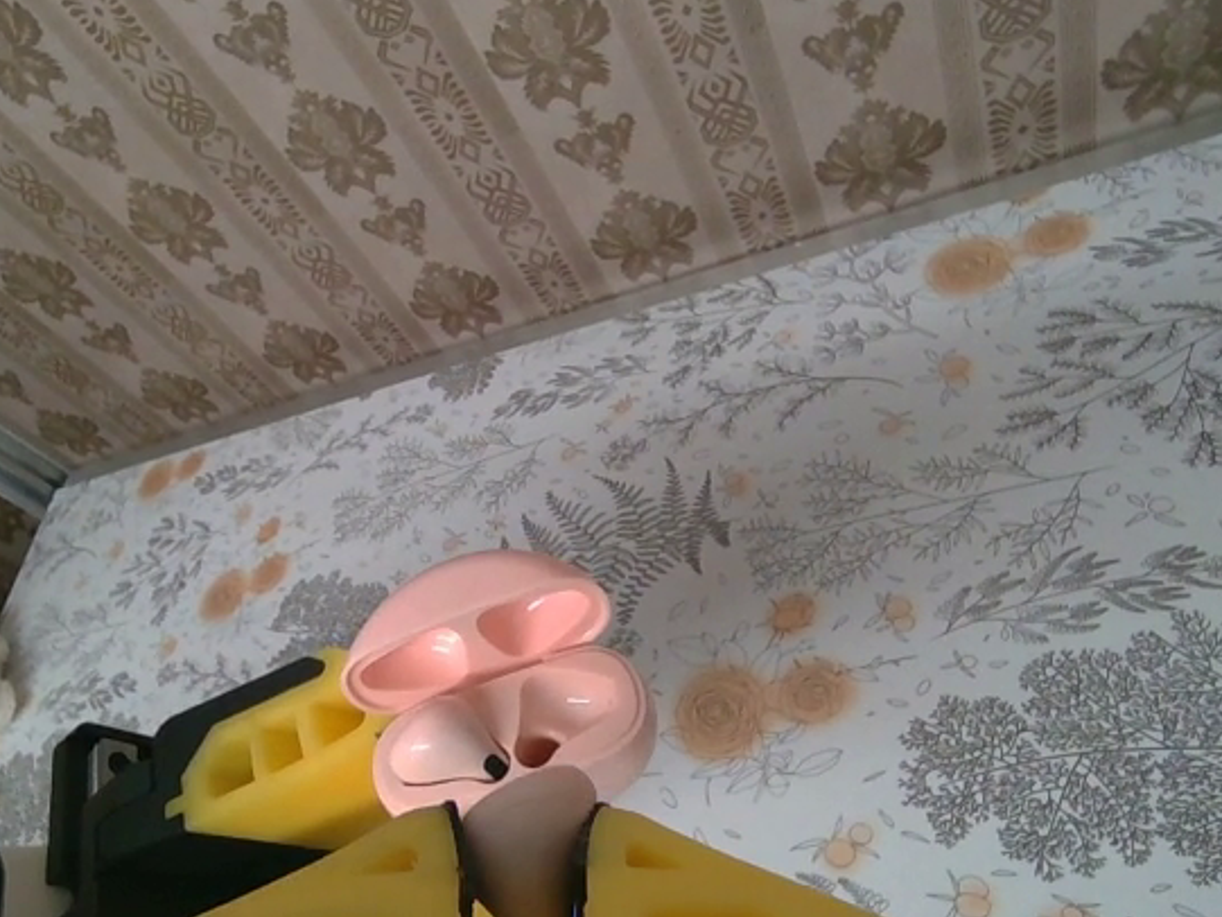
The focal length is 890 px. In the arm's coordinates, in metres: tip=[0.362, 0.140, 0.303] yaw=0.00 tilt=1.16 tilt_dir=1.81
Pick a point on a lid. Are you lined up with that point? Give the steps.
Lid: pixel (482, 615)
Where the gripper would land if lowered straight down: (521, 859)
Gap right in the picture ≈ -0.018 m
Gap up in the picture ≈ 0.047 m
Picture right, in the arm's axes = (cos(yaw), sin(yaw)) = (cos(0.00), sin(0.00)) = (1.000, 0.000)
Picture up, in the arm's axes = (-sin(yaw), cos(yaw)) = (0.000, 1.000)
Move = gap right × picture right + gap up × picture up = -0.018 × (1.000, 0.000) + 0.047 × (0.000, 1.000) = (-0.018, 0.047) m
Target = tip + move = (0.362, 0.140) + (-0.018, 0.047) = (0.344, 0.187) m
Distance to move = √((-0.018)² + 0.047²) = 0.050 m
Lined up (within 0.02 m)? 0.050 ≥ 0.02, so no
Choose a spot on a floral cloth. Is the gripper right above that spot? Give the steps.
Floral cloth: pixel (888, 491)
Where the gripper would land if lowered straight down: (521, 859)
Gap right in the picture ≈ 0.048 m
Gap up in the picture ≈ 0.233 m
Picture right, in the arm's axes = (cos(yaw), sin(yaw)) = (cos(0.00), sin(0.00)) = (1.000, 0.000)
Picture up, in the arm's axes = (-sin(yaw), cos(yaw)) = (0.000, 1.000)
Move = gap right × picture right + gap up × picture up = 0.048 × (1.000, 0.000) + 0.233 × (0.000, 1.000) = (0.048, 0.233) m
Target = tip + move = (0.362, 0.140) + (0.048, 0.233) = (0.410, 0.373) m
Distance to move = √(0.048² + 0.233²) = 0.238 m
Lined up (within 0.02 m)? 0.238 ≥ 0.02, so no
